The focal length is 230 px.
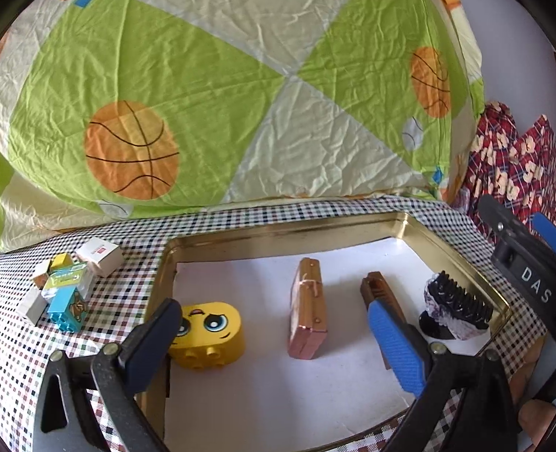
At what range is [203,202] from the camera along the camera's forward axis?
342 mm

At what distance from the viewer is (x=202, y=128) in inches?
10.94

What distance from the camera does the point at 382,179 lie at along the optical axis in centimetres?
38.7

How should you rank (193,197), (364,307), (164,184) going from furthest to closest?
(193,197) → (164,184) → (364,307)

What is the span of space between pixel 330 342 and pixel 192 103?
318 millimetres

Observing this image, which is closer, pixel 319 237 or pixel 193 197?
pixel 319 237

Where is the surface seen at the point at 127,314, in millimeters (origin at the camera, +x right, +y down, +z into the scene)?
(-153, 88, 179)

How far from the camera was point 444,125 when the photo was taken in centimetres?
35.1

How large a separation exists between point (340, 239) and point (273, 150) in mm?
162

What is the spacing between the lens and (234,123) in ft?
0.942

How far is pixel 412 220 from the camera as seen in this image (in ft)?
0.820

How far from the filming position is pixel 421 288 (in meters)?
0.201

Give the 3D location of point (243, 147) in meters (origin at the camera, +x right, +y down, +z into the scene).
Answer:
(-0.049, -0.113, 0.307)

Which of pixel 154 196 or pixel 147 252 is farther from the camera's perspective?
pixel 154 196

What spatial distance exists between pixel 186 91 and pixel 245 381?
1.080ft

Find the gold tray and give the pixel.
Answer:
(280, 238)

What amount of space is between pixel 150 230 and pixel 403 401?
385 millimetres

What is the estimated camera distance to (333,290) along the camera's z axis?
0.211 meters
